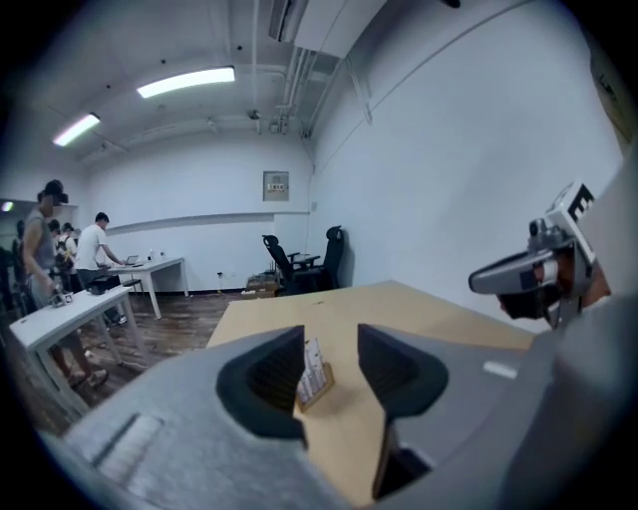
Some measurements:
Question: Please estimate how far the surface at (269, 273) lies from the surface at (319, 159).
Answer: Roughly 7.0 ft.

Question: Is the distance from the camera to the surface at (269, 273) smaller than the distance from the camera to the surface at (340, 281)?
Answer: Nope.

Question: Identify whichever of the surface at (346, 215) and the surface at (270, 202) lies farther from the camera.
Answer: The surface at (270, 202).

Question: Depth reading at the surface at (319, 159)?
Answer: Roughly 7.5 ft.

